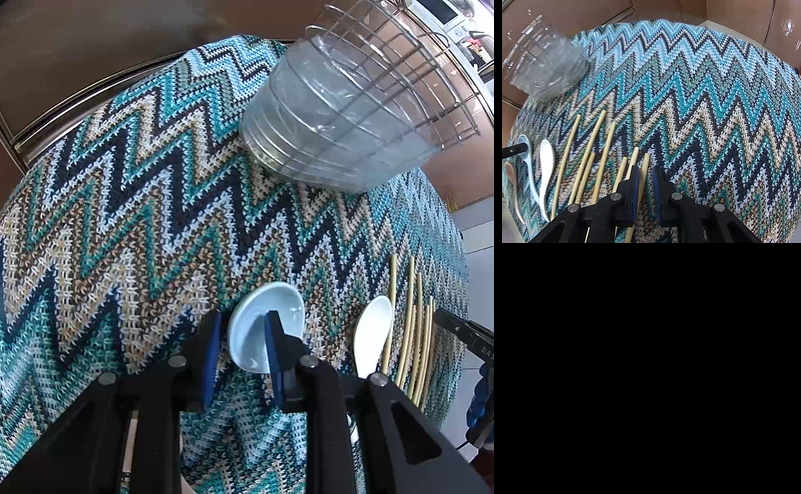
The depth at the zigzag-knit tablecloth located at [715, 113] is 136 millimetres.
The Euclidean distance from pixel [616, 74] to the zigzag-knit tablecloth located at [715, 113] measures 138 millimetres.
The estimated depth of pixel [556, 146] from the camera is 158 millimetres.
The picture puts pixel [687, 98] at a depth of 148 millimetres.
Seen from the camera, pixel [658, 43] lies at a depth of 192 millimetres.
From the camera, pixel [616, 74] is more distant than pixel [643, 187] by 61 millimetres.
